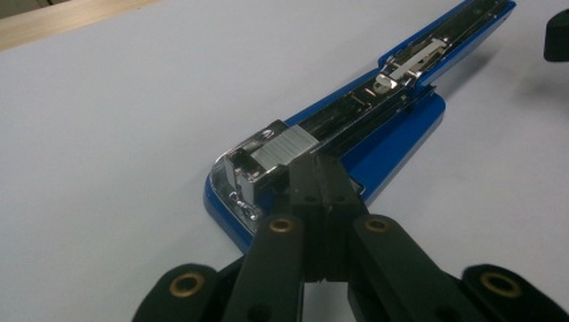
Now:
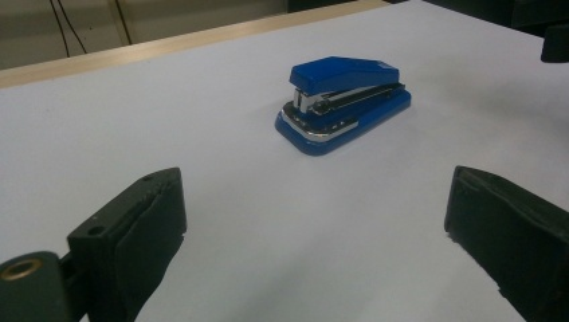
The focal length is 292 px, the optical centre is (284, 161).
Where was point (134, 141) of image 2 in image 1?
out of view
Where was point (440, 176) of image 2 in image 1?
hidden
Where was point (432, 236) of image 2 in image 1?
out of view
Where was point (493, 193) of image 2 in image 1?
on the gripper
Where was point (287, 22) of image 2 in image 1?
out of view
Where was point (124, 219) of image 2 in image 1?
on the gripper
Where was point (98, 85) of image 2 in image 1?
out of view
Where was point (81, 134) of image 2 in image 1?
out of view
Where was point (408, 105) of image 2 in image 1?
[440, 119]
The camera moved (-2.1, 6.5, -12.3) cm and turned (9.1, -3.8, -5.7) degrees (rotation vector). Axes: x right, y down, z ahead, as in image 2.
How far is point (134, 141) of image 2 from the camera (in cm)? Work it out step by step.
In image 1: out of view, so can't triangulate
Estimated depth ≈ 23.0 cm
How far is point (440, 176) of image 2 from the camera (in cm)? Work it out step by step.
In image 1: hidden, so can't triangulate
Estimated depth ≈ 21.9 cm
